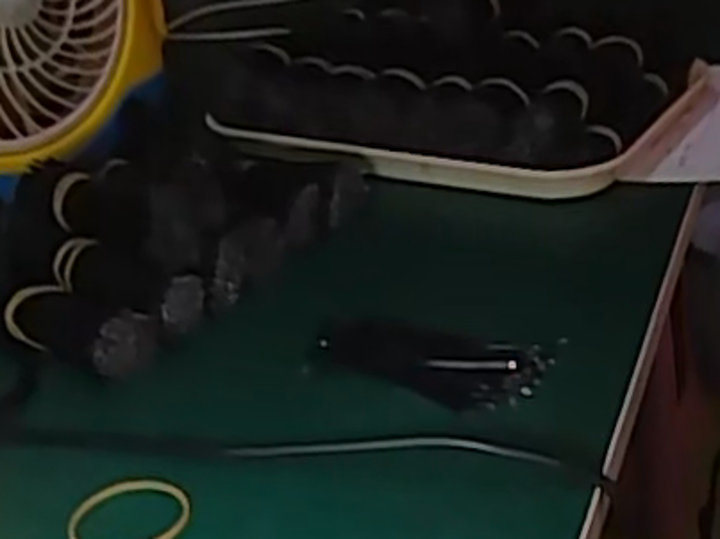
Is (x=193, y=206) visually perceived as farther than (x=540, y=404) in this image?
Yes

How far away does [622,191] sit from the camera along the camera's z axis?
0.646m

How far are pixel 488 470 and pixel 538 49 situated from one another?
401mm

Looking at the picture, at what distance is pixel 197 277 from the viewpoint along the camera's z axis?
21.77 inches

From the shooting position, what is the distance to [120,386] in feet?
1.686

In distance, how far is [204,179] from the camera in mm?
587

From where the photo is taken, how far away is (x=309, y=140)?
70.5cm

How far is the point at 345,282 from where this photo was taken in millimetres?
666

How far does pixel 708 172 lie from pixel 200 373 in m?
0.315

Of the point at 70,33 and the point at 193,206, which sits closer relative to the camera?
the point at 193,206

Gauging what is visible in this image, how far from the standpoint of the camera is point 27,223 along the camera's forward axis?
22.56 inches

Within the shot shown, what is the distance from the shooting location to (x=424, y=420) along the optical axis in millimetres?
457

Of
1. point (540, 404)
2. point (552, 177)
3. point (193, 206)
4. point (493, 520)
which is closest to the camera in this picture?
point (493, 520)

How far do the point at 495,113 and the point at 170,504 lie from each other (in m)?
0.302

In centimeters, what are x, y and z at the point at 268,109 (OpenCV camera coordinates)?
(-5.6, -10.1, 72.4)

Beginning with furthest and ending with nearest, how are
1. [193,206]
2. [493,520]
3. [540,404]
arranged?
[193,206] > [540,404] > [493,520]

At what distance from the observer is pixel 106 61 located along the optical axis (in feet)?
2.356

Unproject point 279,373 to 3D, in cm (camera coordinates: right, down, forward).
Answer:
(-3.5, 4.7, 51.6)

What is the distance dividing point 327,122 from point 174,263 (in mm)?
179

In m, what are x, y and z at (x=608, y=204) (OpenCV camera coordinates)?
(0.146, -0.038, 0.648)

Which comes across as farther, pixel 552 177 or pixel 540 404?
pixel 552 177

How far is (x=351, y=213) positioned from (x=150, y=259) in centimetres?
13.0

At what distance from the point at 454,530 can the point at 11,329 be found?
25.2 centimetres
